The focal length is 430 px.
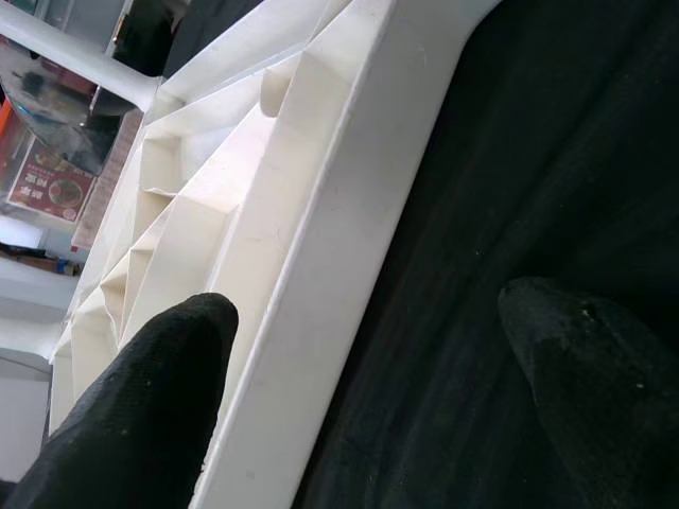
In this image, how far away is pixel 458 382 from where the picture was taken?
11.5 centimetres

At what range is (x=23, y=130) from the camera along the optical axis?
1024 millimetres

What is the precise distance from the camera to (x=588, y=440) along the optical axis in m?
0.068

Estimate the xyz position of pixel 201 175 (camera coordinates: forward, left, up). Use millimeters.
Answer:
(247, 81, 47)

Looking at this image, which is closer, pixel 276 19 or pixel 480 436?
pixel 480 436

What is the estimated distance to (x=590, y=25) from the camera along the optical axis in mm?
116

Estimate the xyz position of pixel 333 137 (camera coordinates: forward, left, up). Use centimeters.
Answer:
(13.4, 0.3, 3.7)

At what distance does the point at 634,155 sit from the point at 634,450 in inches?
2.53

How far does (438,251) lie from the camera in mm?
137

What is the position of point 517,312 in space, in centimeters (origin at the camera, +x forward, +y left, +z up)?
(9.0, -3.6, -1.1)

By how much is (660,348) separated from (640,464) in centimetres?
1.8

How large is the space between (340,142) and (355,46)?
57 mm

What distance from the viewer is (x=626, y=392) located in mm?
63

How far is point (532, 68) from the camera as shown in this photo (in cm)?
13.0

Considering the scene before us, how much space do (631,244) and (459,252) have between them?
47 millimetres

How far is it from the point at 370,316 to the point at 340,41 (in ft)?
0.346

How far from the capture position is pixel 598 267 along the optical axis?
9.5cm

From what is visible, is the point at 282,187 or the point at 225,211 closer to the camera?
the point at 282,187

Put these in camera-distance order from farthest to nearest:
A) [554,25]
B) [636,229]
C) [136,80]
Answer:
[136,80] → [554,25] → [636,229]

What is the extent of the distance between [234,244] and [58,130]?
3.679 ft

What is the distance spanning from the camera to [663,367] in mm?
63

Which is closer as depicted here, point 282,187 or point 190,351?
point 190,351

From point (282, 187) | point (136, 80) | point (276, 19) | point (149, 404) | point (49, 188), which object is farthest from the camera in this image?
point (49, 188)
